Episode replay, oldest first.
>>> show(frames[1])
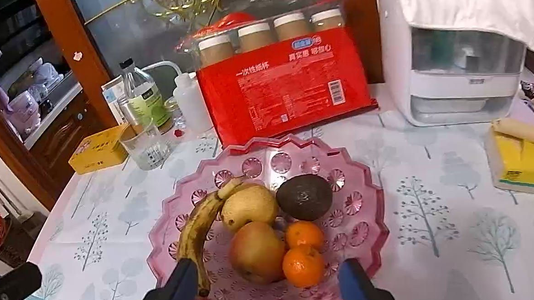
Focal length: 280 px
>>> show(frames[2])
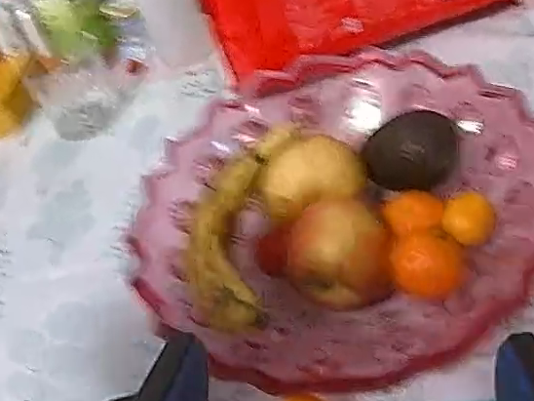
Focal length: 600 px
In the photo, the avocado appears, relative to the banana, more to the right.
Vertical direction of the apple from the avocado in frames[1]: down
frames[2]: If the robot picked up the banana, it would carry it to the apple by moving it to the right in the frame.
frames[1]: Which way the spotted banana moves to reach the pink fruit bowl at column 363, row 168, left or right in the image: right.
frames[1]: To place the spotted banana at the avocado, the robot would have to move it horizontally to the right in the image.
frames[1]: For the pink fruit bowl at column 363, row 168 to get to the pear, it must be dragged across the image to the left.
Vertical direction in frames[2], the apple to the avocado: up.
